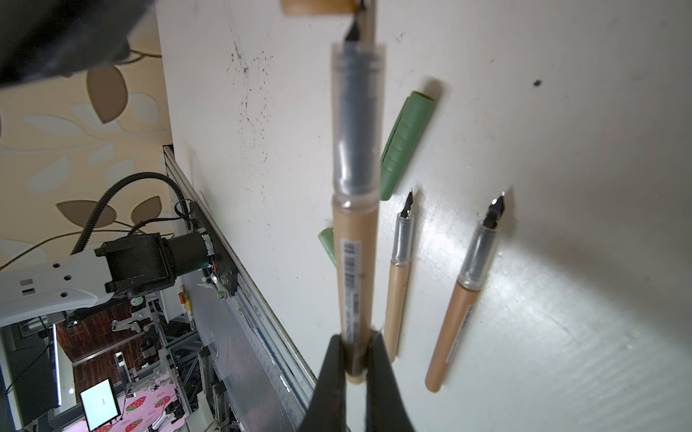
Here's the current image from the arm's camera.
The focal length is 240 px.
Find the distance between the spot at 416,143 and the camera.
approximately 12.8 centimeters
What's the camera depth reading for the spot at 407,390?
approximately 18.0 centimeters
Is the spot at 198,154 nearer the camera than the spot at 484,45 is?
no
